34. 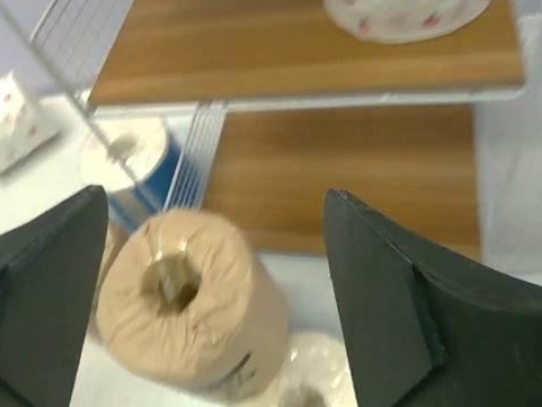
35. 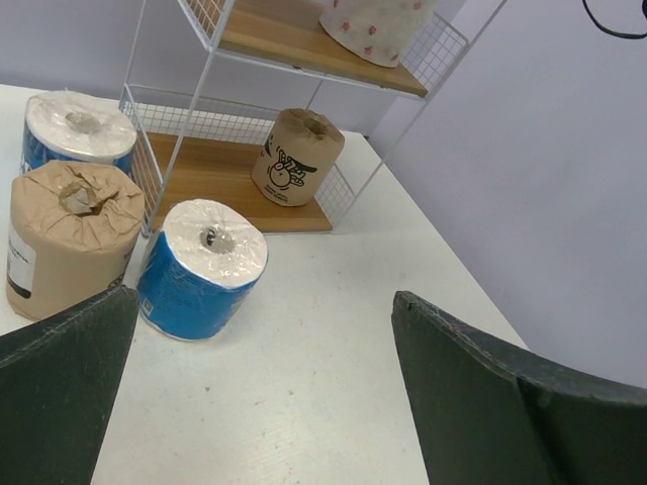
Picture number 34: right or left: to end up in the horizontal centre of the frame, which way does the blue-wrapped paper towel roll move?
Right
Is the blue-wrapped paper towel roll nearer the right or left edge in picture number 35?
Left
